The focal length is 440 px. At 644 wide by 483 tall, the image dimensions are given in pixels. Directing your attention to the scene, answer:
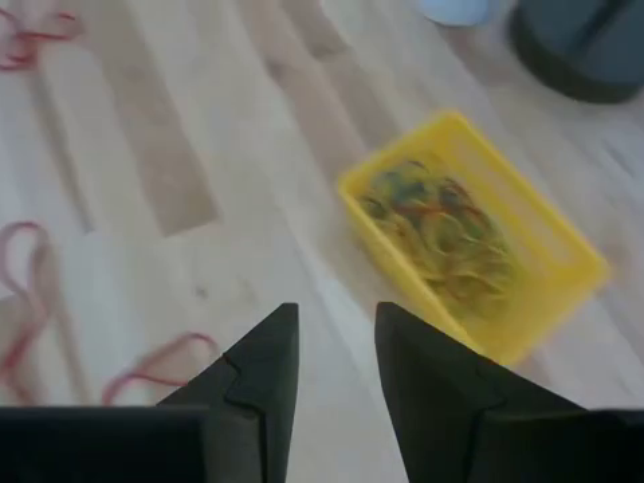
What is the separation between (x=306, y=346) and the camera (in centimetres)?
30.4

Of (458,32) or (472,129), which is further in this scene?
(458,32)

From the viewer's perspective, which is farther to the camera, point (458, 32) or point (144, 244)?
point (458, 32)

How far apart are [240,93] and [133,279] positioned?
0.18 meters

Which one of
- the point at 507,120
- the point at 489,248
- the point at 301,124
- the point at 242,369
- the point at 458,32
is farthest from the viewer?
the point at 458,32

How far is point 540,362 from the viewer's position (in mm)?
323

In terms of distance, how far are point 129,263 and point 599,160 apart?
404 millimetres

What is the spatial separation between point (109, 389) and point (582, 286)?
313mm

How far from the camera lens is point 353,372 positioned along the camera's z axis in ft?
0.99

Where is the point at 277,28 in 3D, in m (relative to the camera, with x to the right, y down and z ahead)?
(-0.043, -0.199, 0.407)

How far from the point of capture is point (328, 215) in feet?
1.13

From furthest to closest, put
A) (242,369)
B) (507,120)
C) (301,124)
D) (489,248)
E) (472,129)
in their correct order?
(507,120)
(301,124)
(489,248)
(472,129)
(242,369)

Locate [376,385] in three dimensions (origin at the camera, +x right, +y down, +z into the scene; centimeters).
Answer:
(3.7, 9.9, 30.1)

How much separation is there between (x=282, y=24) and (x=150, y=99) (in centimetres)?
14.5

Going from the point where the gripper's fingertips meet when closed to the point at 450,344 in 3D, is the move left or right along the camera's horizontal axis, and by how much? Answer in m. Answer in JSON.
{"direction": "right", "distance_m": 0.020}

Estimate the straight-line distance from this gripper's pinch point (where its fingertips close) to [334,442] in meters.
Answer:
0.21

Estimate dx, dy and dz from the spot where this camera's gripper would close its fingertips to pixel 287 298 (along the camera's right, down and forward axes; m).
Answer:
(-0.030, 0.022, 0.205)

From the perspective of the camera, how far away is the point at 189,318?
30.0 cm

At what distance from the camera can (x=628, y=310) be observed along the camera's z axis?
13.70 inches

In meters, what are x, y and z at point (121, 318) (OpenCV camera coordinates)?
(-0.139, 0.053, 0.293)

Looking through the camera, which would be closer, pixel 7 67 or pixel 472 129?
pixel 472 129

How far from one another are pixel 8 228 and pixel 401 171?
293 millimetres

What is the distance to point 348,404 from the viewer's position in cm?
29.4

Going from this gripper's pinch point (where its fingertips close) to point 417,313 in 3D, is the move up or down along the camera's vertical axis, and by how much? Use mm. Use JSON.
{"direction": "down", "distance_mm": 33}

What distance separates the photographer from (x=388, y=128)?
1.252 feet

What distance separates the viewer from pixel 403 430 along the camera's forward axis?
0.09 m

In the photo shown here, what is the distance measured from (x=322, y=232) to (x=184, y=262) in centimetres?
10.6
